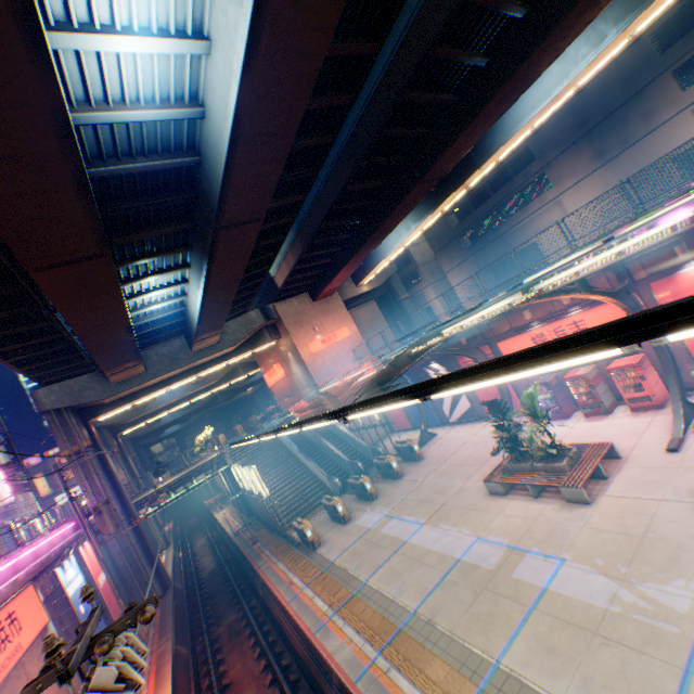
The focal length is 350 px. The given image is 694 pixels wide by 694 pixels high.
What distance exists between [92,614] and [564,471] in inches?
507

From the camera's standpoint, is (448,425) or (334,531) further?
(448,425)

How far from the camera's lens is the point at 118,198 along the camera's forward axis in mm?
11180

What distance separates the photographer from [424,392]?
3.94 m

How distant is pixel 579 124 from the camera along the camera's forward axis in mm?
29016

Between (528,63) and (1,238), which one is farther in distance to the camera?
(528,63)

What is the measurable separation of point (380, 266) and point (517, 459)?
2215 centimetres

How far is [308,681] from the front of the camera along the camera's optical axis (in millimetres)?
11688

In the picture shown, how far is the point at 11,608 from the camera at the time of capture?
11266mm

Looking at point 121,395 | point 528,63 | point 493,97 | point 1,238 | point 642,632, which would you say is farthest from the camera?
point 121,395

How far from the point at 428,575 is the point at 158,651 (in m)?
13.7

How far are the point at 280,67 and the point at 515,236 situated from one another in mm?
35499

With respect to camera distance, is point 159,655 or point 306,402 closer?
point 306,402

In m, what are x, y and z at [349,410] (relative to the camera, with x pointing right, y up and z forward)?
(0.05, -1.10, 6.00)

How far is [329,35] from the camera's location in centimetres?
769

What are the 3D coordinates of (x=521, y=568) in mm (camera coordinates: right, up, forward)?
(4831, -6156, 9633)

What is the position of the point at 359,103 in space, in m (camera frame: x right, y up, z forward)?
(0.53, 10.42, 14.86)

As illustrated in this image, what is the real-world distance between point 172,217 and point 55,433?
60.0ft

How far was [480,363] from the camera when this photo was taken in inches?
135

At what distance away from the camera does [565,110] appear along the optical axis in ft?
96.4

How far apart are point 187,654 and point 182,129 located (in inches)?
857

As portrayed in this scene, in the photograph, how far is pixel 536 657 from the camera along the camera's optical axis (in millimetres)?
7258

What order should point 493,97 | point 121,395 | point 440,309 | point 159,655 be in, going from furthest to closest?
1. point 440,309
2. point 121,395
3. point 159,655
4. point 493,97
